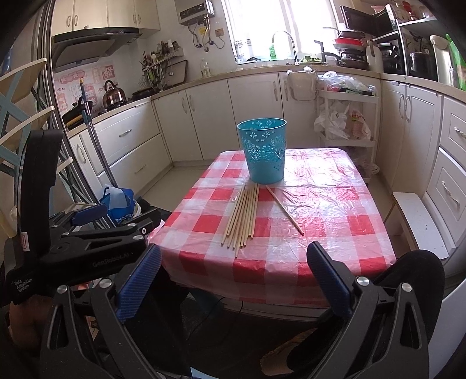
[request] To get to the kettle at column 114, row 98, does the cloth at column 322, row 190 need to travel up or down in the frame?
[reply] up
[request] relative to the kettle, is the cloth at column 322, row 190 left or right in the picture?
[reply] right
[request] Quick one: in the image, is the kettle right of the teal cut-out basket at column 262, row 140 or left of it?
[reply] left
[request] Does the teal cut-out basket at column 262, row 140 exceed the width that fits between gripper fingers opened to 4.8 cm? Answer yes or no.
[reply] yes
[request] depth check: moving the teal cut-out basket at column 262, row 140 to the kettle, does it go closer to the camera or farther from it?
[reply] farther
